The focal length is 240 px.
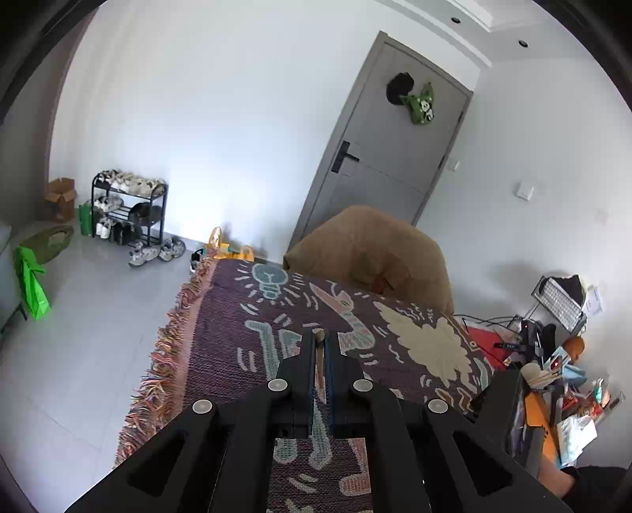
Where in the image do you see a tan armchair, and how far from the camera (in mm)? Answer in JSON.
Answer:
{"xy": [375, 253], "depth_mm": 748}

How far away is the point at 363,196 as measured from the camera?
166.3cm

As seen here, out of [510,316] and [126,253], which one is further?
[126,253]

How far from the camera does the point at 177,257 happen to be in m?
1.549

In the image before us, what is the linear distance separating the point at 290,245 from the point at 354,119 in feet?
3.347

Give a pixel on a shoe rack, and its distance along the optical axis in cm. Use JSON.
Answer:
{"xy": [126, 209], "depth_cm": 132.9}

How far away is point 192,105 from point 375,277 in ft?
5.154

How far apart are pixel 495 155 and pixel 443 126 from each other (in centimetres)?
52.2

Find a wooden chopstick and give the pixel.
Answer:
(318,336)

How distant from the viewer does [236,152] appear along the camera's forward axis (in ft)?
4.589

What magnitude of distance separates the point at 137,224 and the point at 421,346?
5.714 ft

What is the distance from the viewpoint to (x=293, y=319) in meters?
0.408

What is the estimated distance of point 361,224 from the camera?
2.418ft

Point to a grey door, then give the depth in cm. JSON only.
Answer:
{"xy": [387, 158], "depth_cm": 152.3}

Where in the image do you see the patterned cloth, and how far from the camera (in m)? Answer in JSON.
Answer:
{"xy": [237, 336], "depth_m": 0.329}

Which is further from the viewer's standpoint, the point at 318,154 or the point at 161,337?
the point at 318,154

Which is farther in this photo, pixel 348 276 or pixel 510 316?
pixel 510 316

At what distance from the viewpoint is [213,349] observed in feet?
0.951

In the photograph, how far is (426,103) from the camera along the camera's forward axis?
122.9 cm

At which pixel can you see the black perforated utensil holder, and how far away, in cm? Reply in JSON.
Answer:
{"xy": [502, 395], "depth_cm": 15.2}

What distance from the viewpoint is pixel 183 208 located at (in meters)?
1.539

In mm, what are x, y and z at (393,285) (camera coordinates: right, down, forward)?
(246, 37, 768)

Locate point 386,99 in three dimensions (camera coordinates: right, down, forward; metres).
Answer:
(0.463, -1.187, 1.285)
